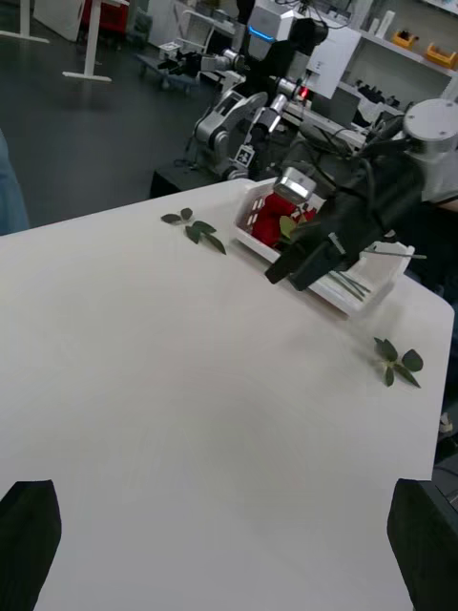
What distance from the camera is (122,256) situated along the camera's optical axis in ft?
2.157

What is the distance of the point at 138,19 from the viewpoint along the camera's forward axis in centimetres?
524.4

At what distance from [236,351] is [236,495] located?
0.219 m

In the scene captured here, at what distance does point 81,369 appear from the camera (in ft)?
1.510

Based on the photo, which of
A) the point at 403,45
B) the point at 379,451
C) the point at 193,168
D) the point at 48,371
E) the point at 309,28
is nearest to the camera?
the point at 48,371

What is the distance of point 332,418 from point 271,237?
41.4cm

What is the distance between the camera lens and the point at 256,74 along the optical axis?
2043mm

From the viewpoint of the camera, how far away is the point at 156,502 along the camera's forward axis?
1.237 feet

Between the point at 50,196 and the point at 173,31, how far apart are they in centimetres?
466.4

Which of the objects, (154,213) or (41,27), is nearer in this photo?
(154,213)

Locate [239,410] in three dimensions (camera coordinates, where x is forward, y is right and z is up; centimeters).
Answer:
(49.9, 1.6, -13.9)

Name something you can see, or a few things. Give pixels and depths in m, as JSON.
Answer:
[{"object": "red flowers", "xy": [275, 209], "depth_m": 0.830}]

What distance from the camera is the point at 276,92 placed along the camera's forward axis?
204.8 cm

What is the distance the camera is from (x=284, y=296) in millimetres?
748

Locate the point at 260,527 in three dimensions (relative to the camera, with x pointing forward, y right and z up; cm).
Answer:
(39.5, 3.5, -23.6)

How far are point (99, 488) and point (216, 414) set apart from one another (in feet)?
0.540

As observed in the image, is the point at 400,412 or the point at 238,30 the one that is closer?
the point at 400,412

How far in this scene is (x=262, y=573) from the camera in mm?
363
